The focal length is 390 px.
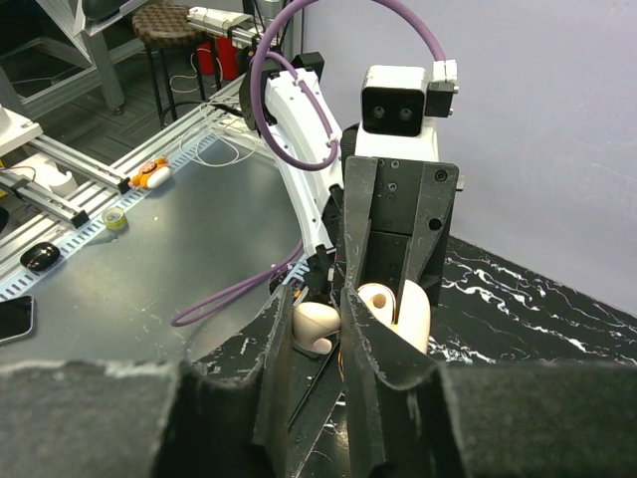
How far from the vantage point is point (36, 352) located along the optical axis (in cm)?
55.6

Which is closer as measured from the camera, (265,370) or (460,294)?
(265,370)

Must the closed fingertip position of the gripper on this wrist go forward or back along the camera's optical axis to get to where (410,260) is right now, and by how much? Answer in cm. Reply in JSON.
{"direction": "forward", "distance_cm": 7.8}

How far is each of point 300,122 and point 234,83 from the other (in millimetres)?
708

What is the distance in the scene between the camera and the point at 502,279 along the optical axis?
0.704 metres

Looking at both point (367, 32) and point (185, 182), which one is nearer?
point (367, 32)

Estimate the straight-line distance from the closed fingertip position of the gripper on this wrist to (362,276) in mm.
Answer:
96

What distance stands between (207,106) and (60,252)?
19.90 inches

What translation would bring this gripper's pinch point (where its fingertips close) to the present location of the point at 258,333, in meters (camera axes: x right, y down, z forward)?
(-0.014, 0.003, -0.053)

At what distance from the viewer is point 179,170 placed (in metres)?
0.821

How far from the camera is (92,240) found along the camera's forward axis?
690mm

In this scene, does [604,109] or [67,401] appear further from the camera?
[604,109]

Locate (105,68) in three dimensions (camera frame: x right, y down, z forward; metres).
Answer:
(-1.220, -0.981, 2.163)

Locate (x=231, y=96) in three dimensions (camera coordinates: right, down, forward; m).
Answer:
(-0.237, -0.383, 1.012)

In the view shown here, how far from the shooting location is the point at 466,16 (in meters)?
0.554

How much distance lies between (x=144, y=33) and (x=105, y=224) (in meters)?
1.170

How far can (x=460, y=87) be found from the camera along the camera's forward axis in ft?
2.036

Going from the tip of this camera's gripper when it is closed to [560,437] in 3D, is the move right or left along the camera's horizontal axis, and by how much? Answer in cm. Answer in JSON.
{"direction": "right", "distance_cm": 2.0}

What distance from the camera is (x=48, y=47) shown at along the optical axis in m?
2.295

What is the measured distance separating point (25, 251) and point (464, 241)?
79.2cm

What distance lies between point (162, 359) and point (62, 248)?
296mm

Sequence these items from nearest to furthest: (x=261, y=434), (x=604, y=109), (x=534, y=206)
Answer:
(x=261, y=434) → (x=604, y=109) → (x=534, y=206)

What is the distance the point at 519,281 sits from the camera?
2.312 feet

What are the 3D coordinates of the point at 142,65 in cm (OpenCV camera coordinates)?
(-121.6, -120.5, 261.5)

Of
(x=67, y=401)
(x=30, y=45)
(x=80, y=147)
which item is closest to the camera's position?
(x=67, y=401)

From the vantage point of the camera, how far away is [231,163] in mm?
845

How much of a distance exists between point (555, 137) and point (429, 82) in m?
0.450
